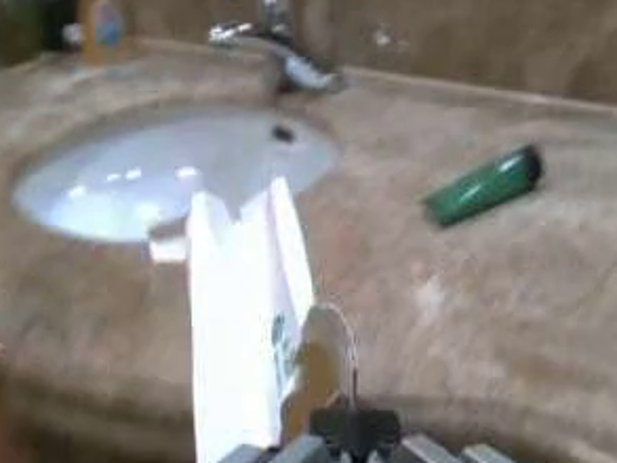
Give me the range from the camera to pixel (30,87).
1200 millimeters
Is pixel (586,81) set back farther from the camera than the strip at pixel (245,331)? Answer yes or no.
yes
Taking pixel (512,114) as the closer one, how much farther is pixel (140,41)?
641 millimeters
Estimate the distance from the camera to pixel (93,365).
463 millimeters
how far behind pixel (563,133), depth-wise, is pixel (474,7)?
118 millimeters
